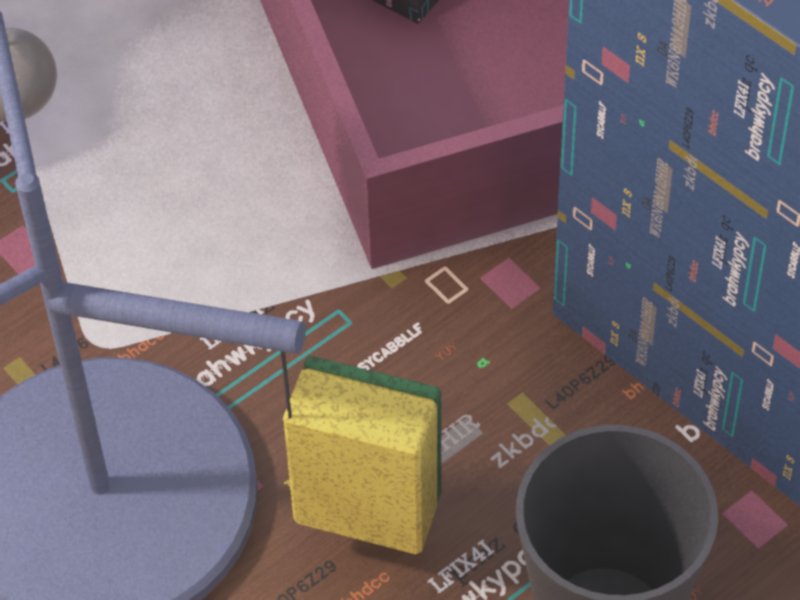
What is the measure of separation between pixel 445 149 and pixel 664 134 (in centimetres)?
16.9

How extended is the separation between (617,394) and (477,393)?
66mm

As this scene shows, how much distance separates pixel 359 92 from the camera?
1306 mm

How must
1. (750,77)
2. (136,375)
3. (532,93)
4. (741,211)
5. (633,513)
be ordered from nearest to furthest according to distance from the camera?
(750,77)
(741,211)
(633,513)
(136,375)
(532,93)

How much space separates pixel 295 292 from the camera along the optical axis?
1.242 metres

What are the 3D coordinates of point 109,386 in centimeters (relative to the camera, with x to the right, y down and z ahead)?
(-13.6, 4.1, 119.8)

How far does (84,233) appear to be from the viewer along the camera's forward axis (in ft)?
4.147

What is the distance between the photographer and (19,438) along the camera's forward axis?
46.59 inches

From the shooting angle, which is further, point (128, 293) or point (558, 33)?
point (558, 33)

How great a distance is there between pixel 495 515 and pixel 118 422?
180 mm

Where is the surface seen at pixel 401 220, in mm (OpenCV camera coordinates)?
(1, -38, 1223)

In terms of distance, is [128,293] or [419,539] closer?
[128,293]

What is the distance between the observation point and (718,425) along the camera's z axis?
3.867 ft

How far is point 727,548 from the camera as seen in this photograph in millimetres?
1160

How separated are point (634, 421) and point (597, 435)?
0.125 metres

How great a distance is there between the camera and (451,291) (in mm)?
1241

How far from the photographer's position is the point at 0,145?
51.01 inches
